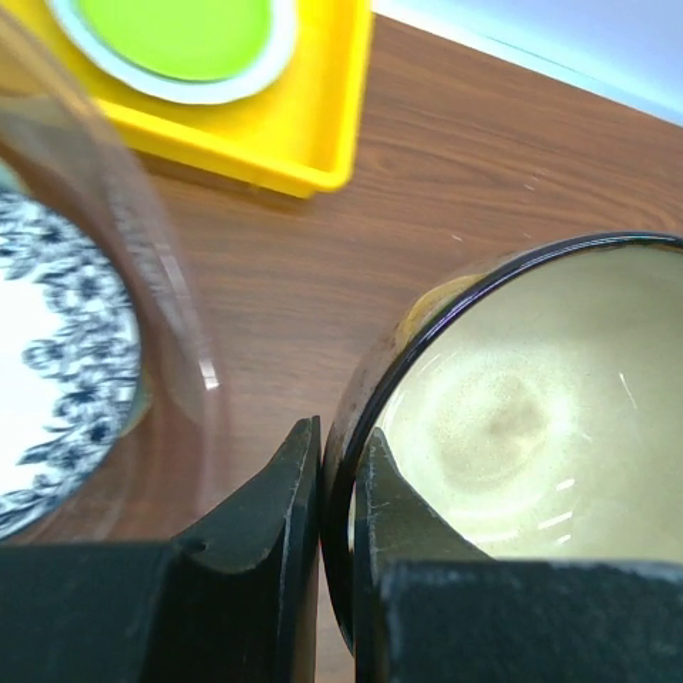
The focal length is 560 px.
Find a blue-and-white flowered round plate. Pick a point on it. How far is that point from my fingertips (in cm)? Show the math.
Where the fingertips would meet: at (342, 438), depth: about 14.8 cm
Blue-and-white flowered round plate: at (24, 335), depth: about 32.6 cm
Forward = object depth - fingertip depth = 32.6 - 14.8 = 17.8 cm
Right of the fingertips: about -19.8 cm
Down from the fingertips: about -3.1 cm
Distance = sqrt(forward^2 + right^2 + down^2) = sqrt(17.8^2 + (-19.8)^2 + (-3.1)^2) = 26.8 cm
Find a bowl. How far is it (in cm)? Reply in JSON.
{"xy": [596, 397], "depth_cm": 17.6}
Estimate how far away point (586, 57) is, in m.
0.637
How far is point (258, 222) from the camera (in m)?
0.461
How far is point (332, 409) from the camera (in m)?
0.461
